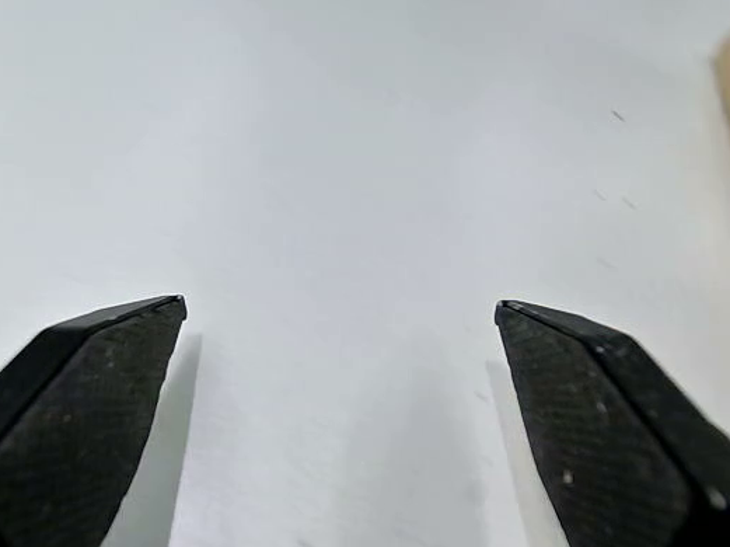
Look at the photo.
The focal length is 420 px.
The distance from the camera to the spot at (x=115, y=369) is 71 mm.
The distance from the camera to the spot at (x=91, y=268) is 115 mm.
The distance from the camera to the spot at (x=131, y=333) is 76 mm.
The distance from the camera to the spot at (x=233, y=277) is 119 mm.
